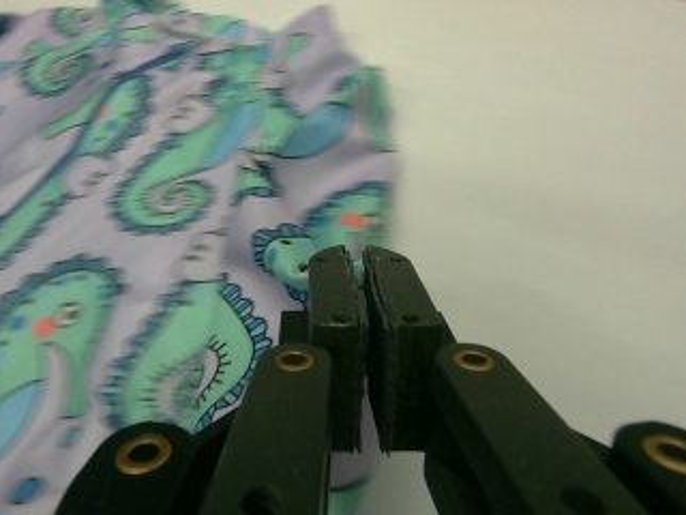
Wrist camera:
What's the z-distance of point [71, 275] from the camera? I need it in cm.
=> Approximately 16.8 centimetres.
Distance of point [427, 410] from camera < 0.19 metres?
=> Yes.
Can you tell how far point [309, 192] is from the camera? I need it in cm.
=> Maybe 18.6 centimetres.
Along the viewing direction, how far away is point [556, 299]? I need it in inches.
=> 6.2 inches or so.
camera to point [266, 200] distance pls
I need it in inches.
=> I'd say 7.2 inches.
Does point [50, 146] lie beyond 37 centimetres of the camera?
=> No.
